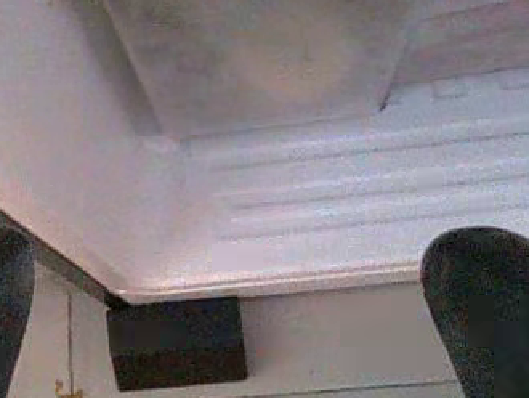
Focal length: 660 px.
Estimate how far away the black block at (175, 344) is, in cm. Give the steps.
Actual size ≈ 10.6 cm
Endpoints: (111, 350), (242, 338)
Apparent size = √((242 - 111)² + (350 - 338)²) = 132 px
Depth = focal length × actual size / apparent size = 660 × 10.6 / 132 = 53.0 cm
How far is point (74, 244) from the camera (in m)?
0.38
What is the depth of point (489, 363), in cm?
8.5
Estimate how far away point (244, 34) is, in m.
0.39
